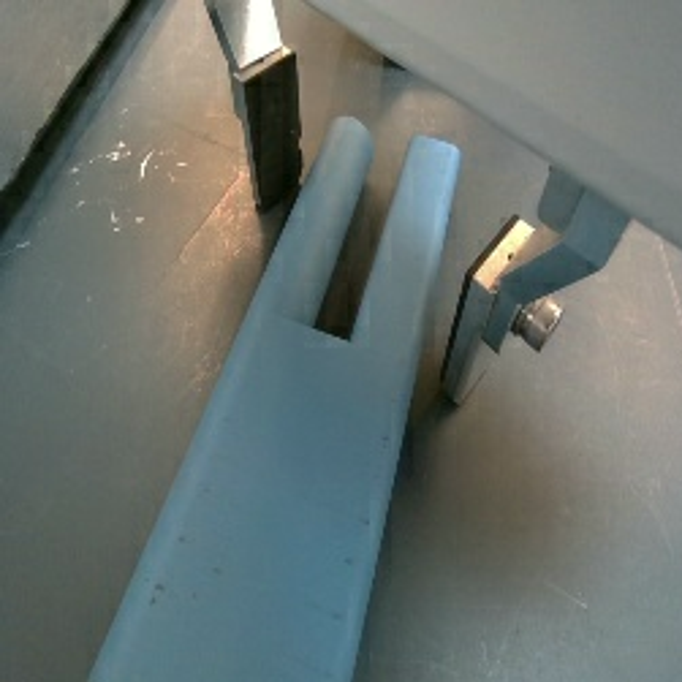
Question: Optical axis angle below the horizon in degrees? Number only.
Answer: 55

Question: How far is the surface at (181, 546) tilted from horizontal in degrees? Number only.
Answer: 2

